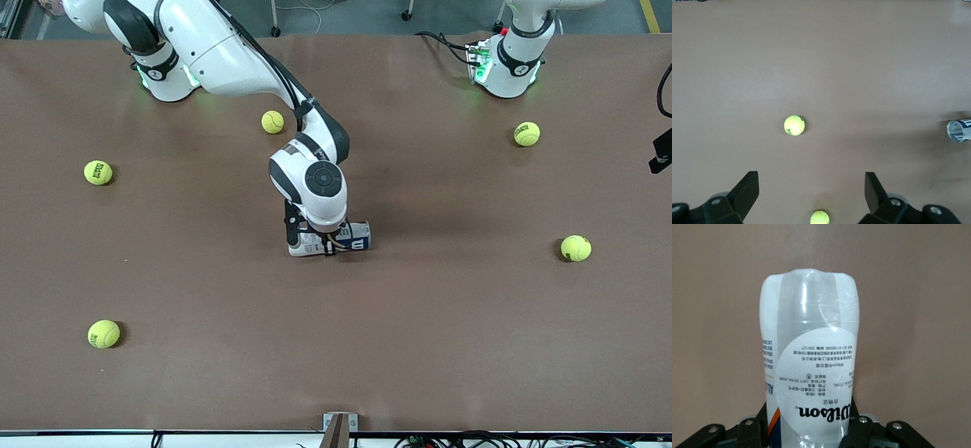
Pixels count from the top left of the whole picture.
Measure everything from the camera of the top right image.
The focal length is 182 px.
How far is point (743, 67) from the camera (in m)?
0.63
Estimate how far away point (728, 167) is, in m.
0.66
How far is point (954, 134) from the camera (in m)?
0.61
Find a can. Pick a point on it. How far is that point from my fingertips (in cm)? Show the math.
Where the fingertips would meet: pixel (811, 182), depth: about 16.4 cm
Can: pixel (958, 131), depth: about 60.3 cm
Ahead = object depth - fingertip depth = 60.3 - 16.4 = 43.9 cm
Right of the fingertips: about 46.5 cm
Down from the fingertips: about -0.4 cm
Distance = sqrt(ahead^2 + right^2 + down^2) = sqrt(43.9^2 + 46.5^2 + (-0.4)^2) = 64.0 cm
